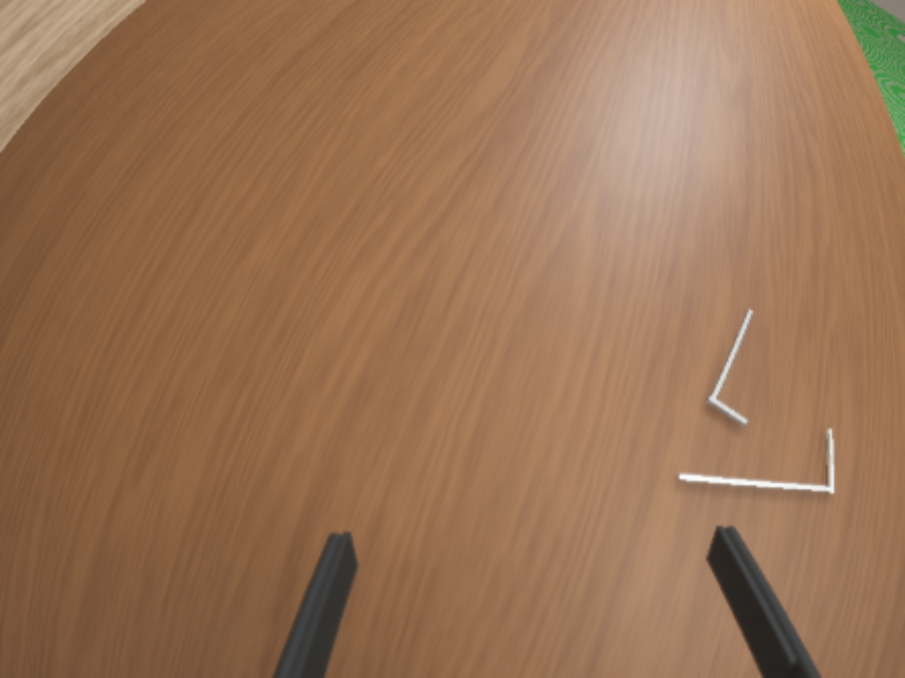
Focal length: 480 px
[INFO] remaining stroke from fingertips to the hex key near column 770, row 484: 66mm
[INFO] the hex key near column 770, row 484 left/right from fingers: 108mm right
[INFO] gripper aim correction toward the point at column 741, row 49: 195mm right; 222mm up
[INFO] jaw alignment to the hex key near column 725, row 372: 92mm right; 7mm up
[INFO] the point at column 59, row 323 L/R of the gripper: Left
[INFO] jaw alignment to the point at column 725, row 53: 174mm right; 211mm up
